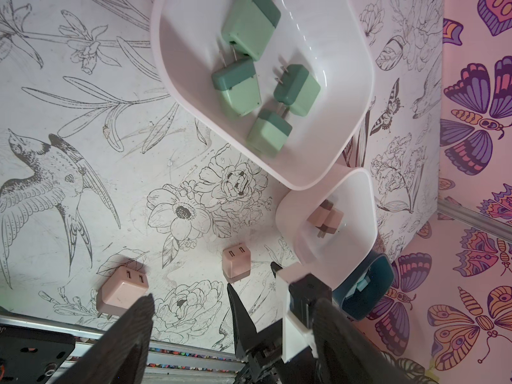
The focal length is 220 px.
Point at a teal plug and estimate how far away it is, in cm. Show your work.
Location: (235, 79)
Edges: (218, 96), (257, 81)
Apparent size = √((257 − 218)² + (96 − 81)²) = 42 px
Physical size ≈ 4.4 cm
Depth = focal length × physical size ÷ apparent size = 220 × 4.4 ÷ 42 = 23.0 cm
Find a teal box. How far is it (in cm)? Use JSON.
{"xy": [297, 92], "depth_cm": 25.5}
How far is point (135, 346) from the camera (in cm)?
8.3
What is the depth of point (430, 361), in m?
0.636
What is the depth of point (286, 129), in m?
0.269
